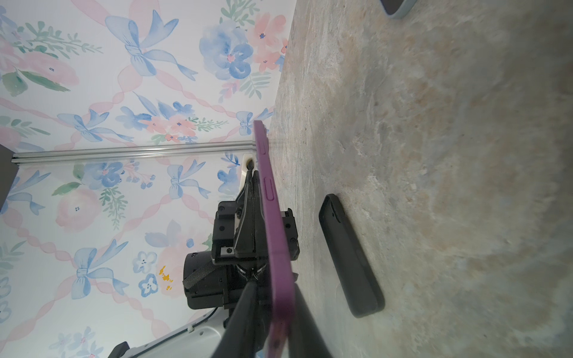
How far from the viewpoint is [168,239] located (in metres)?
0.72

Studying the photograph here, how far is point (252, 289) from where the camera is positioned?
86mm

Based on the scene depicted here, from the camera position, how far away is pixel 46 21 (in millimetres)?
413

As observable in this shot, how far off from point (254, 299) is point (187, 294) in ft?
0.77

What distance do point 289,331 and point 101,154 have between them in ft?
3.26

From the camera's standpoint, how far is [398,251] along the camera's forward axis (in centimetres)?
19.7

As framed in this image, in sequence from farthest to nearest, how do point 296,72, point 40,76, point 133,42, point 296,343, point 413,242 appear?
point 40,76, point 133,42, point 296,72, point 413,242, point 296,343

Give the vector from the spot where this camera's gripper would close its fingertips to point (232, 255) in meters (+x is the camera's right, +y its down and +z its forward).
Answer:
(-0.042, 0.028, 0.129)

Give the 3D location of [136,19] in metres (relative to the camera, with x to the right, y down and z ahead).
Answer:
(-0.288, -0.324, 0.432)

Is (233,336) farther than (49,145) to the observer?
No

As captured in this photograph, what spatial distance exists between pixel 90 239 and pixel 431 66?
94.7cm

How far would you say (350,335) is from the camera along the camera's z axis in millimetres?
300

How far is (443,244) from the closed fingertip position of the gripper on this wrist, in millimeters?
146

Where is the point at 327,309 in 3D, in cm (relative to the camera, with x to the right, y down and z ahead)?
(10.5, 22.9, 37.6)

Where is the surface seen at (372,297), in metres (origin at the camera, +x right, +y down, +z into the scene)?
(0.118, 0.128, 0.232)

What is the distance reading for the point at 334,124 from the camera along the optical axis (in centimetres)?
30.0

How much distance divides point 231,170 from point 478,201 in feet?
2.63

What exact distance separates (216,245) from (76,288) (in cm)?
71.2

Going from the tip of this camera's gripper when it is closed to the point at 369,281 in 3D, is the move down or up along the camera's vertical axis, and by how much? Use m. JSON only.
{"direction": "down", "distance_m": 0.061}

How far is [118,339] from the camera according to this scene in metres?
0.59

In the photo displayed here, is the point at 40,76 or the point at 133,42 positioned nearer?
the point at 133,42

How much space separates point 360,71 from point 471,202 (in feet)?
0.55

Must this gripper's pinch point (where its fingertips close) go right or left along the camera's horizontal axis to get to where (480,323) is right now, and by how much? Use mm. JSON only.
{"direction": "right", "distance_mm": 141}

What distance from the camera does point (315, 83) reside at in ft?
1.16

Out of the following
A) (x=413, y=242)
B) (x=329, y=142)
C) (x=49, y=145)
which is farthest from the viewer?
(x=49, y=145)

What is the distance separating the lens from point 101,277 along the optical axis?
643 millimetres

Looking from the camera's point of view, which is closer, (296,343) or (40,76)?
(296,343)
